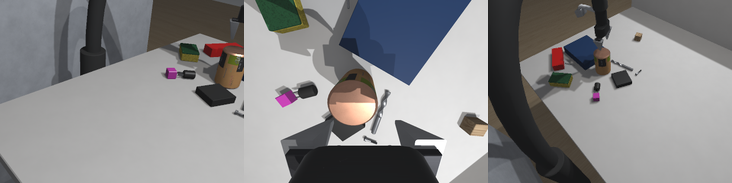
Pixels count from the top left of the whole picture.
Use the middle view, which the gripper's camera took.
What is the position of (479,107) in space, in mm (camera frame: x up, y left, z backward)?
(-42, -292, -282)

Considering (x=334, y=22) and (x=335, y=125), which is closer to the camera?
(x=334, y=22)

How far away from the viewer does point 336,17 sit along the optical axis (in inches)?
8.37

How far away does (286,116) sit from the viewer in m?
0.291

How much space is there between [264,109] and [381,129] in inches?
12.39

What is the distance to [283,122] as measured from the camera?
0.977ft

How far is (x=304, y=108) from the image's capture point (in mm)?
282

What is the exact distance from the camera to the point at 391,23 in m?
0.180

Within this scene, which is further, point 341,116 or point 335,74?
point 335,74

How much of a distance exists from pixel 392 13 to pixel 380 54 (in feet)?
0.215

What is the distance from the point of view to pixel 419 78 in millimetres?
255

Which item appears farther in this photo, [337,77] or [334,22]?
[337,77]

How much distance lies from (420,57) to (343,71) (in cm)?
15.8

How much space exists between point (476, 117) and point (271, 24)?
500mm

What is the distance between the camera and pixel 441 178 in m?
0.379

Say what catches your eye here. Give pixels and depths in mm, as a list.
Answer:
- can (353, 98): 152 mm
- cube (473, 126): 263 mm
- bolt (369, 141): 310 mm
- block (286, 98): 244 mm
- box (344, 129): 280 mm
- charger (306, 92): 240 mm

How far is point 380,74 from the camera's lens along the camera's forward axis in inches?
9.91

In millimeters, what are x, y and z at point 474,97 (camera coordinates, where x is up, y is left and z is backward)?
(-15, -269, -272)
